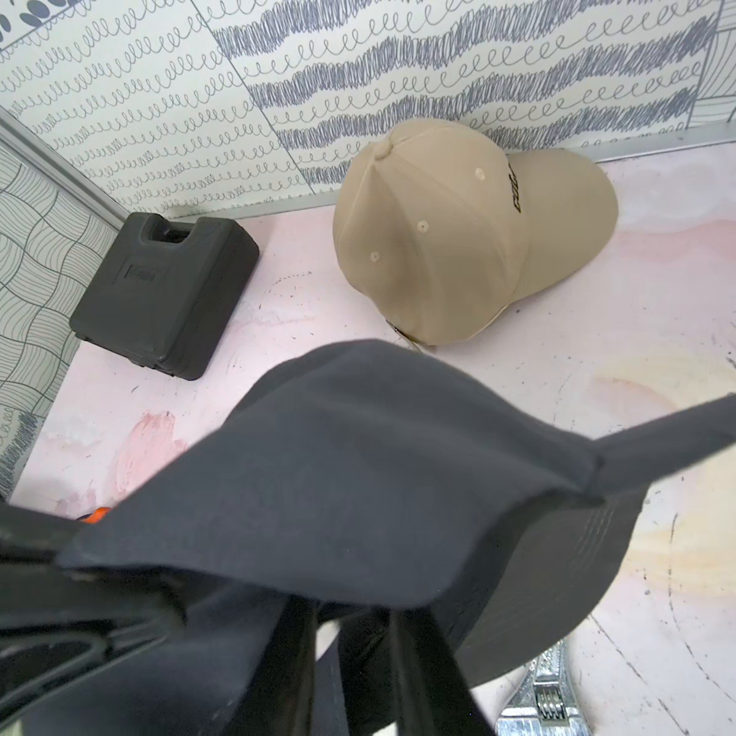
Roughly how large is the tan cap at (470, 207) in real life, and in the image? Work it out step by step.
True size ≈ 24.8 cm
Opposite edges: (350, 283), (564, 149)
Size in the image = √((564 - 350)² + (283 - 149)²) = 252 px
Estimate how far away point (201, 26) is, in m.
0.403
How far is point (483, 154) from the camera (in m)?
0.320
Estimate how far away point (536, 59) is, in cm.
35.9
